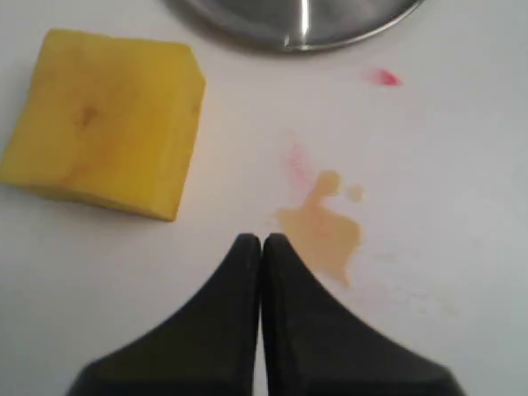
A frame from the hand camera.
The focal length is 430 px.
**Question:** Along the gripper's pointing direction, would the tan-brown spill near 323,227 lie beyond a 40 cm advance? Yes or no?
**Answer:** No

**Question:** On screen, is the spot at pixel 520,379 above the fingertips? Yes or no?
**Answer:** No.

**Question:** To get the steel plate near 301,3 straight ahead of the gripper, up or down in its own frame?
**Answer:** Go up.

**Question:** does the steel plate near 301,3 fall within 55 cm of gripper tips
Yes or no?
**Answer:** Yes

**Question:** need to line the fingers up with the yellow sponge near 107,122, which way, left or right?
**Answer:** Hmm, left.

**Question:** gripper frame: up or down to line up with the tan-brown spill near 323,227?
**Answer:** You'd move down.

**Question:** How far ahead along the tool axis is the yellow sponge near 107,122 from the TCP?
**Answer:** Roughly 16.9 cm.

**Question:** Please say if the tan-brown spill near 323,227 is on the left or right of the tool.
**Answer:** Right!

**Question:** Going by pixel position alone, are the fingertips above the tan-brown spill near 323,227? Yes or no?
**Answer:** No.

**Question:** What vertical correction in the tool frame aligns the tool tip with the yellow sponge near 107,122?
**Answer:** About 0.3 cm up.

